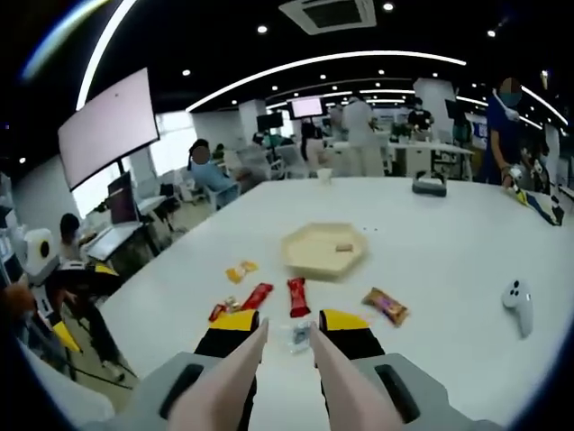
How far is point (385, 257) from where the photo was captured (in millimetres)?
397

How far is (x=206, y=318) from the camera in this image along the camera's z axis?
0.32 meters

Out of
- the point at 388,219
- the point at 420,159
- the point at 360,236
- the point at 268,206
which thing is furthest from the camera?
the point at 420,159

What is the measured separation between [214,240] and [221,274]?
0.21 metres

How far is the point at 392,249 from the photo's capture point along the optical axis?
416 mm

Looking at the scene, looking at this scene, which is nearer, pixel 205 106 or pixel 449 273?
pixel 449 273

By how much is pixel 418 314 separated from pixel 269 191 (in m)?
0.93

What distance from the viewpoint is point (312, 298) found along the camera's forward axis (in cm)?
33.9

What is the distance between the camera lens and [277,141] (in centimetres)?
387.1

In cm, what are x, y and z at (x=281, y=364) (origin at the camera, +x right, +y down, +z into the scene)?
(-0.9, 22.2, 22.1)

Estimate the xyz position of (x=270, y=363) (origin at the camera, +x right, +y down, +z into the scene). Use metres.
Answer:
(-0.026, 0.224, 0.225)

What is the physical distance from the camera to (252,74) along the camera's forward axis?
3.35 meters

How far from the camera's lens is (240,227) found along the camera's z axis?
0.69 metres

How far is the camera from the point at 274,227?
0.64 m

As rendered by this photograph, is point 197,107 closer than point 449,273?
No

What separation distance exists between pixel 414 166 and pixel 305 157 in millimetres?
1570

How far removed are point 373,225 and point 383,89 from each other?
676.2 centimetres

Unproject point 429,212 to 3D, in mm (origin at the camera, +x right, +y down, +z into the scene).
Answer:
(493, -16, 529)

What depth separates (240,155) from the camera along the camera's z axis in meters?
2.68

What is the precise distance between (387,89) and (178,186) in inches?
277.49

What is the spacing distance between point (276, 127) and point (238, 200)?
3.20 m

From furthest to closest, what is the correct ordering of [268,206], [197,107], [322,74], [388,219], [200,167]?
[197,107], [322,74], [200,167], [268,206], [388,219]

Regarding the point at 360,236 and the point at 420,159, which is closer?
the point at 360,236
